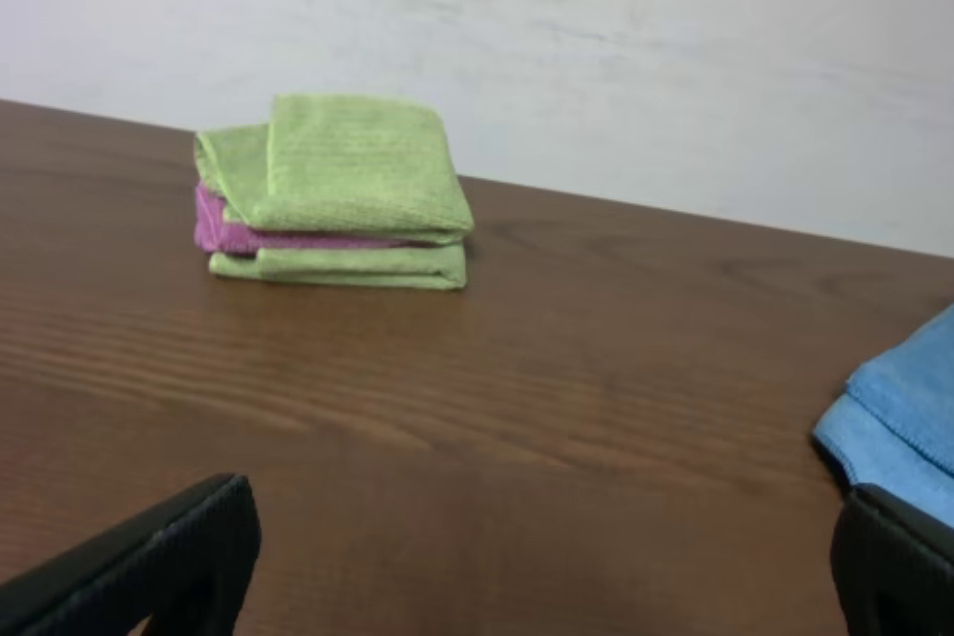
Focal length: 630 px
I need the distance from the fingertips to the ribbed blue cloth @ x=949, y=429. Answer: 37.1 cm
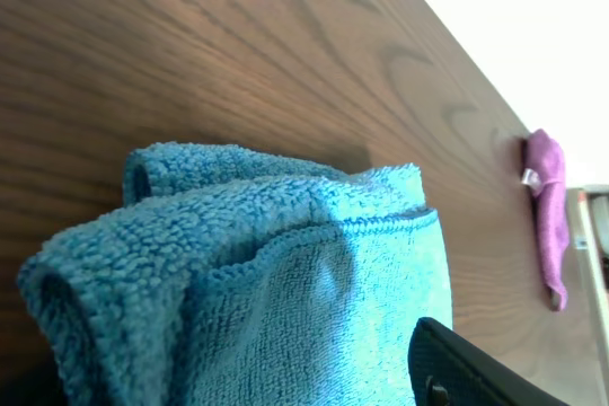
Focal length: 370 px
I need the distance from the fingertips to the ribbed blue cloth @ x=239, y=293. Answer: 2.6 cm
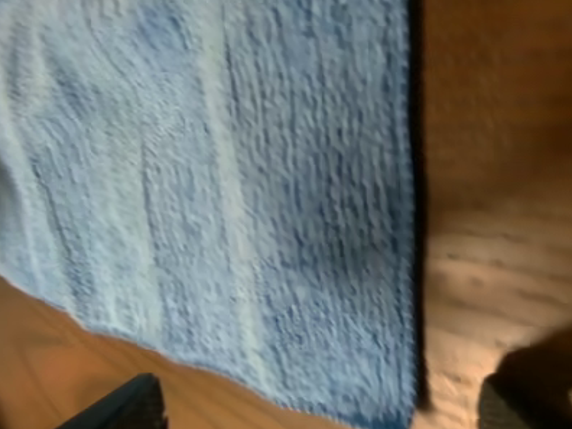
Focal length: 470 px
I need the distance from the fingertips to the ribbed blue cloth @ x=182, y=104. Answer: 9.1 cm
